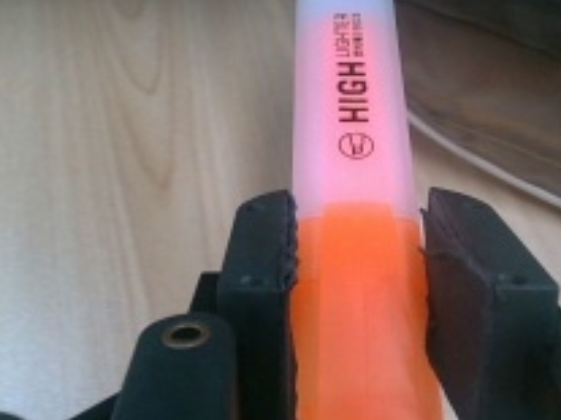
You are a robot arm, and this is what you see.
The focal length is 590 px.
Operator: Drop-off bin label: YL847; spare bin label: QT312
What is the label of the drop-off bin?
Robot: The drop-off bin is labelled YL847.
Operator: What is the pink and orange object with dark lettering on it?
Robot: It is a highlighter pen.
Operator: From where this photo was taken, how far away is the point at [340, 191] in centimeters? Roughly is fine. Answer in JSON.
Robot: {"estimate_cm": 9}
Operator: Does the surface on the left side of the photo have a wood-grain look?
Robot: Yes, it does.
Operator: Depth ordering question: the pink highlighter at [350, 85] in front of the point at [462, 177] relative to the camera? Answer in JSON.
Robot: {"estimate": true}
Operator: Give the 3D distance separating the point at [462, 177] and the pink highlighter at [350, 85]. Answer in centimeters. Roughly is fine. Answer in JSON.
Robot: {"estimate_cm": 8}
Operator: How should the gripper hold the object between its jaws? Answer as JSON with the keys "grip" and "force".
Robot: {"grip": "close the jaws on opposite sides of the body", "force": "firm enough to stop it slipping, but gentle enough not to crack it"}
